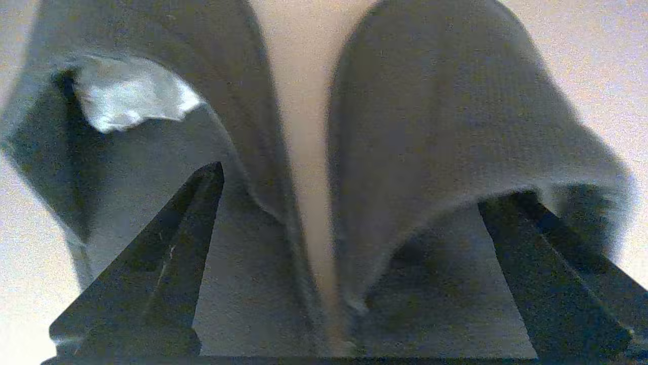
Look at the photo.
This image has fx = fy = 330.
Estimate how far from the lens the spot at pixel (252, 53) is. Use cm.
15.8 cm
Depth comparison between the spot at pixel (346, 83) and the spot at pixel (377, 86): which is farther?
the spot at pixel (346, 83)
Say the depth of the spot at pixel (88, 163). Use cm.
14.7 cm
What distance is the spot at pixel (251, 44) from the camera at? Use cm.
15.9 cm
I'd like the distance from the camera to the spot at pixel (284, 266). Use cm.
15.7 cm
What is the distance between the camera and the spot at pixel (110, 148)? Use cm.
15.0 cm
